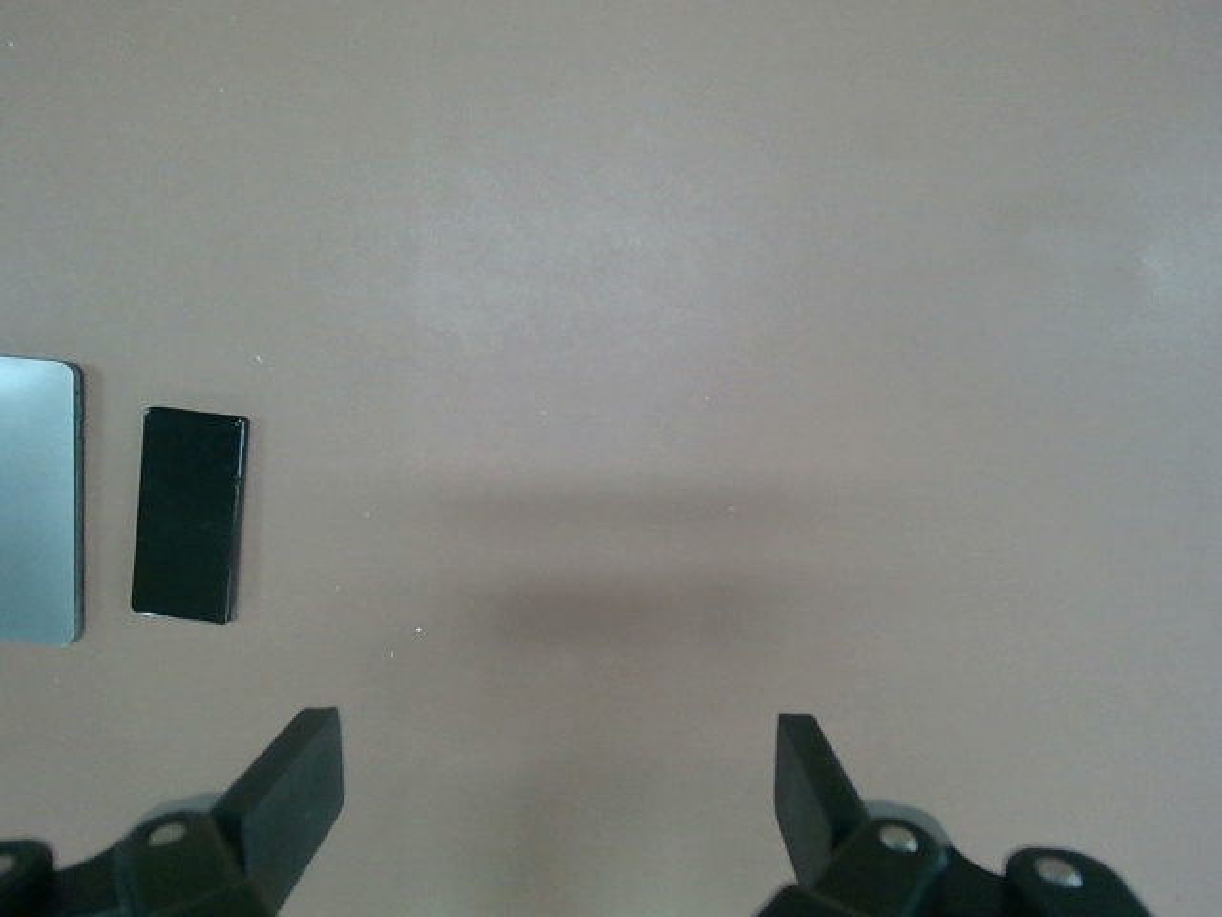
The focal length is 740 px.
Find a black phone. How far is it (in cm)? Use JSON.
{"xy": [193, 459], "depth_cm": 53.9}
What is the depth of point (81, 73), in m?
0.508
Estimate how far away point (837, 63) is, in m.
0.527
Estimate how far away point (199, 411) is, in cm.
53.7
